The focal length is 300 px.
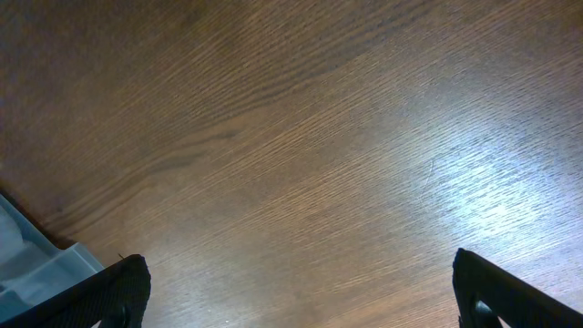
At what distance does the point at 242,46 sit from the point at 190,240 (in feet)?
0.635

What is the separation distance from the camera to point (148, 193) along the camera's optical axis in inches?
11.13

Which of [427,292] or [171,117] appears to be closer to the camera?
[171,117]

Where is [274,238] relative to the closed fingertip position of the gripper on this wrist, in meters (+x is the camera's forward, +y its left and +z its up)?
(0.190, 0.013, -0.038)

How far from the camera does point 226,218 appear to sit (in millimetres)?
283

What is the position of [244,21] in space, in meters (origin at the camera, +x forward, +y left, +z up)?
(0.216, 0.033, 0.104)

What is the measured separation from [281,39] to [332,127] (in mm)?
77

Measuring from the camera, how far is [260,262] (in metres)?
0.298

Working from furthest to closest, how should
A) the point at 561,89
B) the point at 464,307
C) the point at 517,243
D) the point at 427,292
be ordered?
the point at 427,292
the point at 517,243
the point at 561,89
the point at 464,307

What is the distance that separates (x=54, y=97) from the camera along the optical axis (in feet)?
0.843

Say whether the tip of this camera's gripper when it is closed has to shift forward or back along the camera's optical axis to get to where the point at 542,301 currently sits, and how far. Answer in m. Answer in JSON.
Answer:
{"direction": "back", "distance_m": 0.032}

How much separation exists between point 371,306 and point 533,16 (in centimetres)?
27.9

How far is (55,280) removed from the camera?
313mm

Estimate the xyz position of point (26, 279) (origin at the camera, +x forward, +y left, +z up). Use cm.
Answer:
(30.2, 27.0, -12.0)

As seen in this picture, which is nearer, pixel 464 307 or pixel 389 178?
pixel 464 307

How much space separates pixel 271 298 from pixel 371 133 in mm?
203

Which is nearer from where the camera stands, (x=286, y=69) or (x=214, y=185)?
(x=286, y=69)

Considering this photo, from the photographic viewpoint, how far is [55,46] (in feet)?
0.787

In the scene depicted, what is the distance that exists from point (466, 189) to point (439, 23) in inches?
5.26

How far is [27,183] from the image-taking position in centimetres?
29.5

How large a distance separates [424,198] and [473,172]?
42mm

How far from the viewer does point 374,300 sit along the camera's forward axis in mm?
299

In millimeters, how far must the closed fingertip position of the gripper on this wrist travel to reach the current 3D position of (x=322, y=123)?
160

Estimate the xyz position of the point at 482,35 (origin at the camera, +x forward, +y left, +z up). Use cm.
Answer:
(20.2, -13.3, 8.8)

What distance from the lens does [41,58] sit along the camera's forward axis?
0.245 meters

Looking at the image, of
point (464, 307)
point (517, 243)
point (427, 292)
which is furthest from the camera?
point (427, 292)

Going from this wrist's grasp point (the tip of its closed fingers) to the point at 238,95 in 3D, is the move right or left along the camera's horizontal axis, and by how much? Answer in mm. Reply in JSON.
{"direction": "left", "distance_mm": 40}
